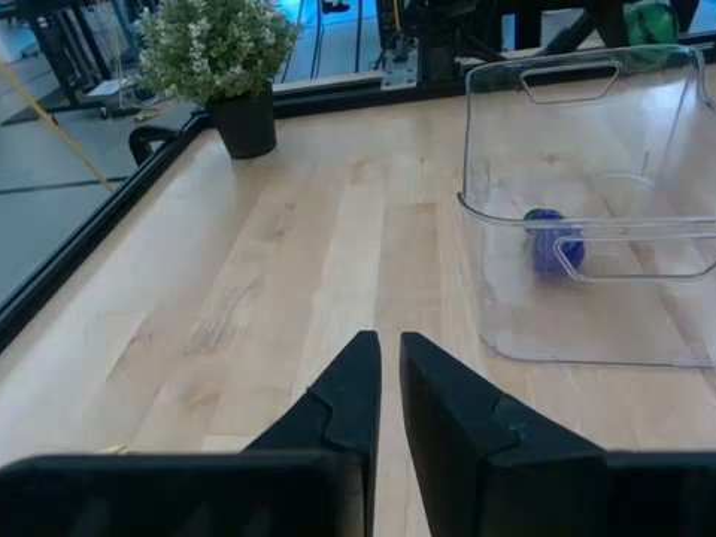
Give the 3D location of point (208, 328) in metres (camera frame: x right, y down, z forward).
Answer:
(-0.114, 0.046, 0.364)

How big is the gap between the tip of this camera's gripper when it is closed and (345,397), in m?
0.04

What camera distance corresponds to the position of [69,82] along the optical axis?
14.284 feet

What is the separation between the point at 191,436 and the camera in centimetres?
28.7

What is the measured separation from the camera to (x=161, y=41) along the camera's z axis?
505 mm

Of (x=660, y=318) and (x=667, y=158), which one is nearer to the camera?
(x=660, y=318)

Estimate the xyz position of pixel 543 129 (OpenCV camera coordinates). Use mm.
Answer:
(175, -132, 459)

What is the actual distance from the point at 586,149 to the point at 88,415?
0.47 meters

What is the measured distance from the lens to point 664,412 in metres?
0.25

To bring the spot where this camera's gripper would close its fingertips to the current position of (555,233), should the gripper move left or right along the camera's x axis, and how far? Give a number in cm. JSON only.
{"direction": "right", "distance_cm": 8.4}

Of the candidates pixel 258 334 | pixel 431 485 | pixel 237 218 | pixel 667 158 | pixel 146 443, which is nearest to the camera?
pixel 431 485

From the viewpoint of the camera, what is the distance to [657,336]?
264 mm

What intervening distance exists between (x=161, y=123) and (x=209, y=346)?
1.525ft

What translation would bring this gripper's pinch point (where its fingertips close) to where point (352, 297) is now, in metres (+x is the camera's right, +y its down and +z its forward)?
(-0.012, 0.002, 0.258)

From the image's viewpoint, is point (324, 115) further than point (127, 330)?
Yes

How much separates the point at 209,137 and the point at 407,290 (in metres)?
0.47

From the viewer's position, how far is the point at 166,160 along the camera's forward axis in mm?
641

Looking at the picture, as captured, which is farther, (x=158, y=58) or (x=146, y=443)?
(x=158, y=58)

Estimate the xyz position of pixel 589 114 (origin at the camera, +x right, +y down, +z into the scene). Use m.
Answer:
(0.211, -0.140, 0.441)

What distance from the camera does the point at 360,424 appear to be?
0.214 feet

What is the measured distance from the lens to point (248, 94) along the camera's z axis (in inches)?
21.39

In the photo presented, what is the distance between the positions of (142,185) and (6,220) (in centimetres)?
282.2

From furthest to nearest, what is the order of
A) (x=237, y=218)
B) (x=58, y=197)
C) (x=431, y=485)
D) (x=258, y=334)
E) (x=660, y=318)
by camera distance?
(x=58, y=197) > (x=237, y=218) > (x=258, y=334) > (x=660, y=318) > (x=431, y=485)

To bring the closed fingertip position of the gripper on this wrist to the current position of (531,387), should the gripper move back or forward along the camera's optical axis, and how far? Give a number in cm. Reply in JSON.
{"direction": "forward", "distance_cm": 17.0}

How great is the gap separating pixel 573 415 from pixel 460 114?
0.46 m

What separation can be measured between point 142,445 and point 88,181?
325.9 centimetres

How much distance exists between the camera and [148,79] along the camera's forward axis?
533 millimetres
